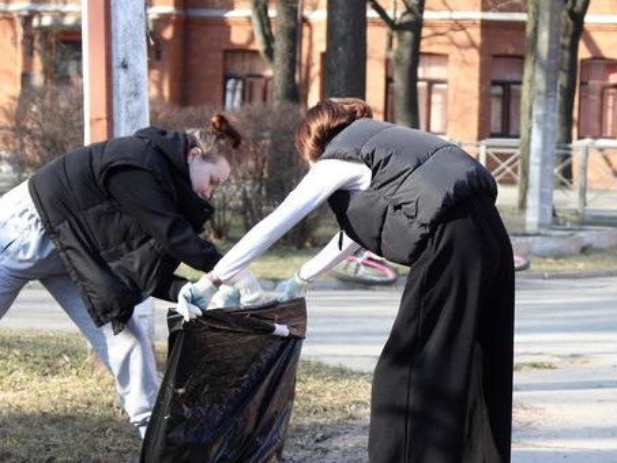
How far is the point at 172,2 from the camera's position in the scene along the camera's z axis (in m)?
42.0

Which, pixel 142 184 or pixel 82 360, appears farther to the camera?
pixel 82 360

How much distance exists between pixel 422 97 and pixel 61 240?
117 feet

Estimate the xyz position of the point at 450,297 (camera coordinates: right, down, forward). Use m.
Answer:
(0.51, 0.24, 5.90)

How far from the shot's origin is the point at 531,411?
8.88m

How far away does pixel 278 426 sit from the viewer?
6.53 metres

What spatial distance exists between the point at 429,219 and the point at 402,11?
32.3 metres

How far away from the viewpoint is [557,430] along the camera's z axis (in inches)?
327

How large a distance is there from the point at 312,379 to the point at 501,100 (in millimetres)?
32886

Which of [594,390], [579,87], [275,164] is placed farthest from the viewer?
[579,87]

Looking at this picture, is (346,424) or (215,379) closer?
(215,379)

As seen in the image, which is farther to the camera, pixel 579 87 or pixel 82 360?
pixel 579 87

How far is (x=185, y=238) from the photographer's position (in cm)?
634

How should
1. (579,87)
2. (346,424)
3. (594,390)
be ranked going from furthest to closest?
(579,87) > (594,390) > (346,424)

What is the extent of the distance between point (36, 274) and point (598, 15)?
3562 centimetres

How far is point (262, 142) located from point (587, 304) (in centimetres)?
547

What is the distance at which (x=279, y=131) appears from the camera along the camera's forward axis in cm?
2003

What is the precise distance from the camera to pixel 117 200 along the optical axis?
6.47 m

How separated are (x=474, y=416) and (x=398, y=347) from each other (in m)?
0.41

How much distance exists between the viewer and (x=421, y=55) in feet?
137

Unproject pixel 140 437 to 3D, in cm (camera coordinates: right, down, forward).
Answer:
(-74, 91, 730)

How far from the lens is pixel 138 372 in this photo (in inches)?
269

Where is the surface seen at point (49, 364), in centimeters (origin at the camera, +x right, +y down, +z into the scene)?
(-147, 75, 933)
